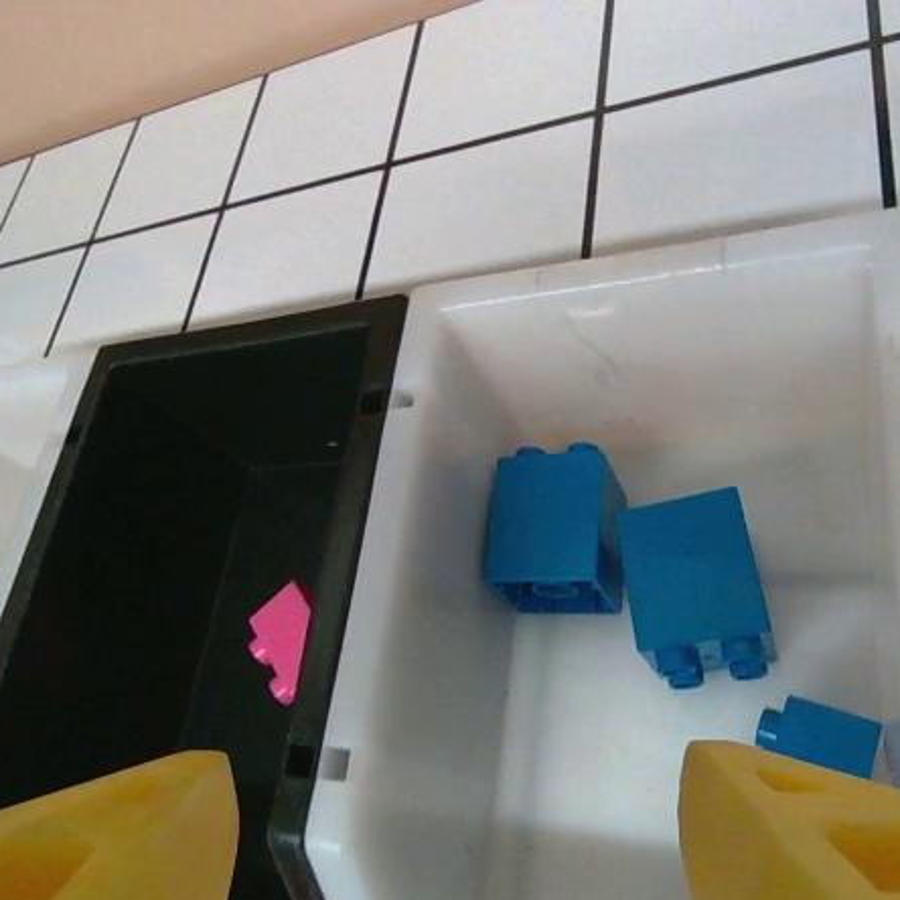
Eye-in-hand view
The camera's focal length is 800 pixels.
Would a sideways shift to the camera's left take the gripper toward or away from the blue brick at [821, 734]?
away from
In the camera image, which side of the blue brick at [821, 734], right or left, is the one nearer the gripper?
left
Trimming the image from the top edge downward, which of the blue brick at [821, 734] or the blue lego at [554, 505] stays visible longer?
the blue brick
